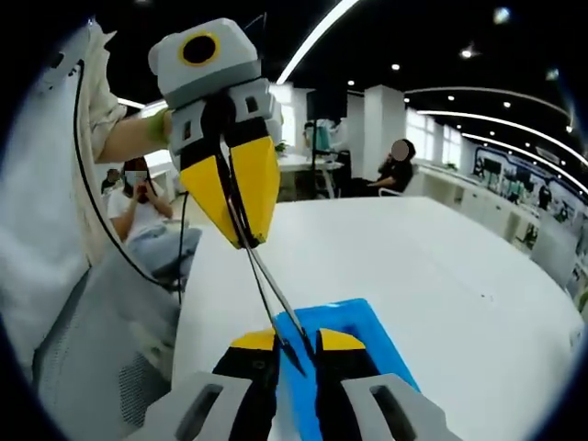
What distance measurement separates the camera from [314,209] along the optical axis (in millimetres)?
713

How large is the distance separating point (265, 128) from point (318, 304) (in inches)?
11.16

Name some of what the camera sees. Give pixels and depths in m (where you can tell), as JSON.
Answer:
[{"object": "tweezers", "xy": [278, 296]}, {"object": "container", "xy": [358, 325], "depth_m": 0.246}, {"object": "chair", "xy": [120, 368]}]

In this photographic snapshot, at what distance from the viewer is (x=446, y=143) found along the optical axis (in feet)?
14.120

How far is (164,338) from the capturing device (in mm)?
225

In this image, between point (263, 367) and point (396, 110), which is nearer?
point (263, 367)

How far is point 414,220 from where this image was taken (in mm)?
642

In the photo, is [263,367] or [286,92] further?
[286,92]

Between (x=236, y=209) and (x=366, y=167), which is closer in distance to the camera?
(x=236, y=209)

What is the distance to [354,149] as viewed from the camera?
4.002 metres

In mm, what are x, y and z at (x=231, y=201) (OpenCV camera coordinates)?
(-27, -14, 75)

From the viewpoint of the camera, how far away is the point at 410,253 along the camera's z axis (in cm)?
44.2

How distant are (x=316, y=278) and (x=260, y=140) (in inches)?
12.43

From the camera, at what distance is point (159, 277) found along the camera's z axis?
0.733m

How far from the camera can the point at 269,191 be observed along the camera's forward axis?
79 mm

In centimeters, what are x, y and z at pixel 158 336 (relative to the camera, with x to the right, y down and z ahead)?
(-21.9, 16.0, 21.7)

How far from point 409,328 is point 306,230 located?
0.385 metres

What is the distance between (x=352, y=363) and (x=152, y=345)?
0.998ft
